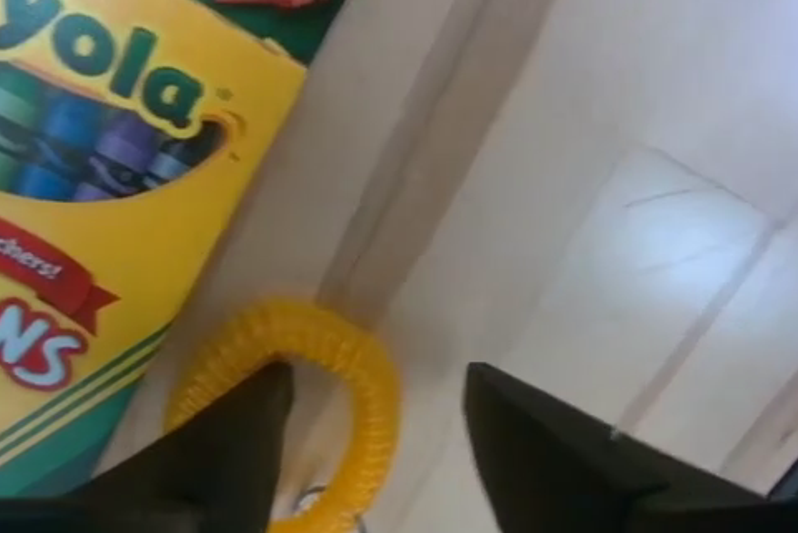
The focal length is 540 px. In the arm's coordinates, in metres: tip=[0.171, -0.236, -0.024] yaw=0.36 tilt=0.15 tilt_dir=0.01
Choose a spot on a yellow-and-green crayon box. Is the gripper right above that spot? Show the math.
Yellow-and-green crayon box: at (37, 125)
Spot straight below the gripper: (380, 387)
Error right in the picture ≈ -0.048 m
Error up in the picture ≈ 0.054 m
Picture right, in the arm's axes = (cos(yaw), sin(yaw)) = (cos(0.36), sin(0.36)) = (0.936, 0.352)
Picture up, in the arm's axes = (-sin(yaw), cos(yaw)) = (-0.352, 0.936)
Move = error right × picture right + error up × picture up = -0.048 × (0.936, 0.352) + 0.054 × (-0.352, 0.936) = (-0.064, 0.034) m
Target = tip + move = (0.171, -0.236) + (-0.064, 0.034) = (0.107, -0.202) m
Length of the move = √((-0.064)² + 0.034²) = 0.072 m
Lined up (within 0.02 m)? 0.072 ≥ 0.02, so no
